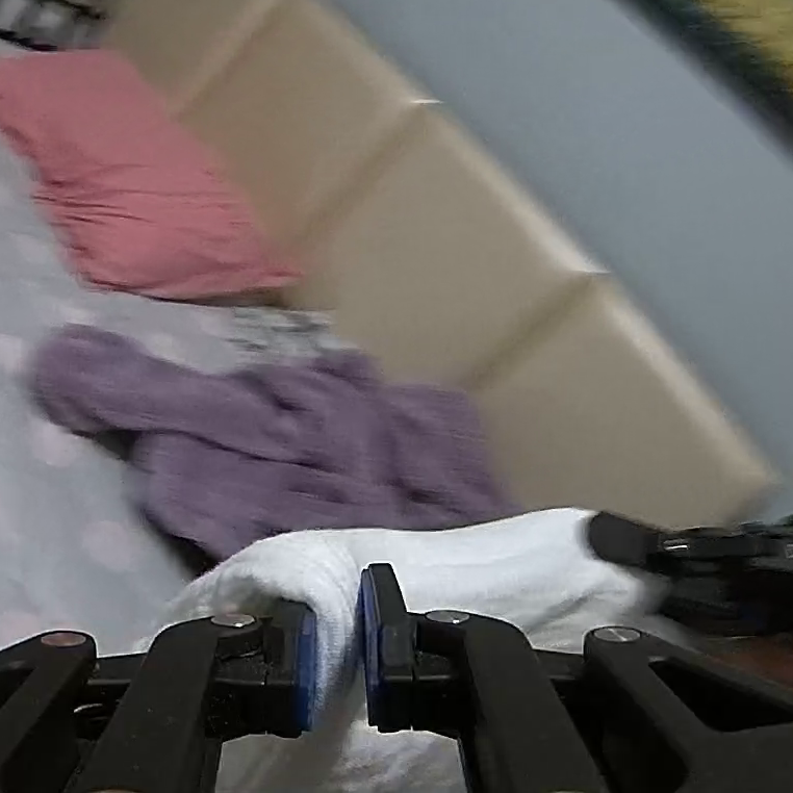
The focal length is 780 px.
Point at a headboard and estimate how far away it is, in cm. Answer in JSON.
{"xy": [444, 193], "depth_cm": 139.0}
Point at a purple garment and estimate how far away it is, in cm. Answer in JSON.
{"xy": [298, 443], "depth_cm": 98.7}
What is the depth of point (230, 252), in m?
1.360
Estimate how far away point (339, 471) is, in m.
0.986
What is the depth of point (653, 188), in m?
1.287
